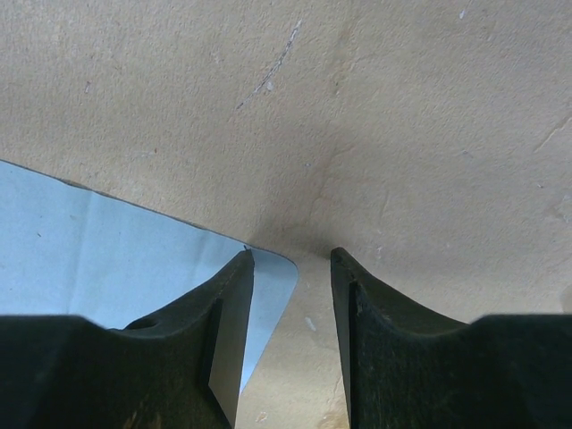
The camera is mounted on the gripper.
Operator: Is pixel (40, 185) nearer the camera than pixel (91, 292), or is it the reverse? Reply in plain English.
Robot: Comparing pixel (40, 185) and pixel (91, 292), the smaller distance from the camera belongs to pixel (40, 185).
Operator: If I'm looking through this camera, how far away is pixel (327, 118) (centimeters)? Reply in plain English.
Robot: Pixel (327, 118) lies at roughly 12.8 centimetres from the camera.
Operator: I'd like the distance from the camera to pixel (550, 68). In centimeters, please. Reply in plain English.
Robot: From the lens, pixel (550, 68) is about 12.3 centimetres away.
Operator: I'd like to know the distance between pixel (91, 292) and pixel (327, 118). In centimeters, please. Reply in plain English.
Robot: The real-world distance between pixel (91, 292) and pixel (327, 118) is approximately 12.9 centimetres.
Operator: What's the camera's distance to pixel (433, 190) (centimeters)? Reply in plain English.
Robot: The camera depth at pixel (433, 190) is 14.1 centimetres.
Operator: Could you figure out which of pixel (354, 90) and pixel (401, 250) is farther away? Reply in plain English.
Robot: Between pixel (354, 90) and pixel (401, 250), the one lying at greater depth is pixel (401, 250).
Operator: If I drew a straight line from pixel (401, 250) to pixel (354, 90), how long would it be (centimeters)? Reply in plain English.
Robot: The Euclidean distance from pixel (401, 250) to pixel (354, 90) measures 7.1 centimetres.
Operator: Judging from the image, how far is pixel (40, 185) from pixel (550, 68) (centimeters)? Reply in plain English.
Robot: The vector from pixel (40, 185) to pixel (550, 68) has a length of 19.5 centimetres.
